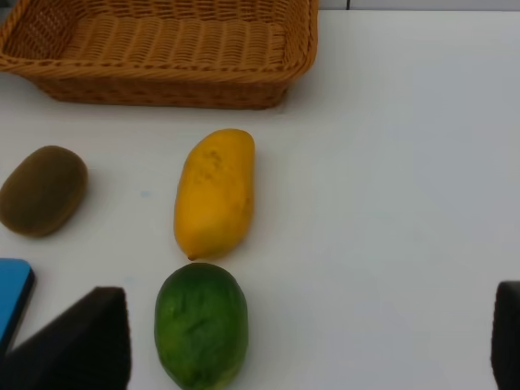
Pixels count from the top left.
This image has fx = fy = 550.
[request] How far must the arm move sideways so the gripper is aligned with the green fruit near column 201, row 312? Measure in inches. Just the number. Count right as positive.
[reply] -2.3
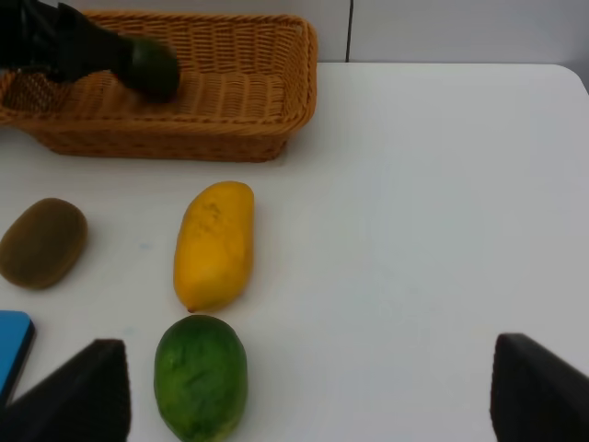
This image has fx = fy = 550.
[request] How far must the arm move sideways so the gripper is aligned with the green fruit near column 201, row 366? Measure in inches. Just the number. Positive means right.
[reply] -2.3
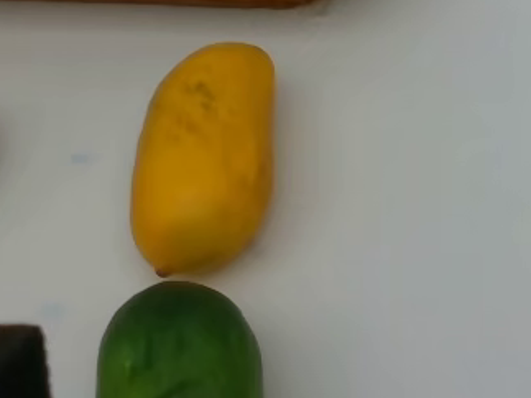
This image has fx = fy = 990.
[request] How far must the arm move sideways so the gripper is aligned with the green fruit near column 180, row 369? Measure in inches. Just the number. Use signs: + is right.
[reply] -2.3
